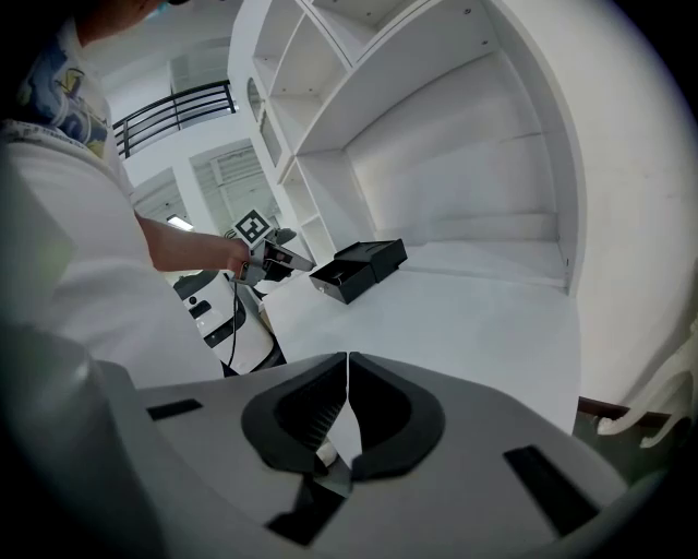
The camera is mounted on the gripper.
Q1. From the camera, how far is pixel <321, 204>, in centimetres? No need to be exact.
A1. 62 centimetres

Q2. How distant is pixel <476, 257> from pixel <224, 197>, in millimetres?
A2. 4198 millimetres

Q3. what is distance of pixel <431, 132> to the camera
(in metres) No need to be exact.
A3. 0.37 metres

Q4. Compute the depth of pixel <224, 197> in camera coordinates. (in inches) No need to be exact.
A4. 110 inches

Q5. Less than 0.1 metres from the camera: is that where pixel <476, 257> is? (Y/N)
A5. N

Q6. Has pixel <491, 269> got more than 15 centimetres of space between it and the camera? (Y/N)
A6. Y

